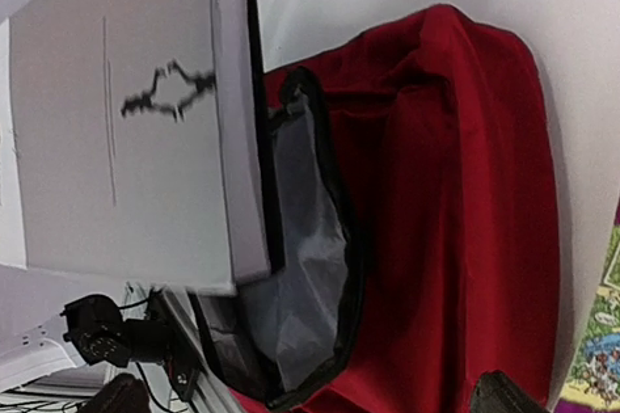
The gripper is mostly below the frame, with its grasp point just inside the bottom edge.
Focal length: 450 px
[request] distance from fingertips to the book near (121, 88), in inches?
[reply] around 6.5 inches
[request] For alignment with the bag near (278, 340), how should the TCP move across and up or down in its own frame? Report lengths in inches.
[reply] left 1.2 inches, down 7.3 inches
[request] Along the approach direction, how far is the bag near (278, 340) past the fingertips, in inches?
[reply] around 7.4 inches
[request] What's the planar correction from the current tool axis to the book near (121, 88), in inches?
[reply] left 3.7 inches, up 1.4 inches
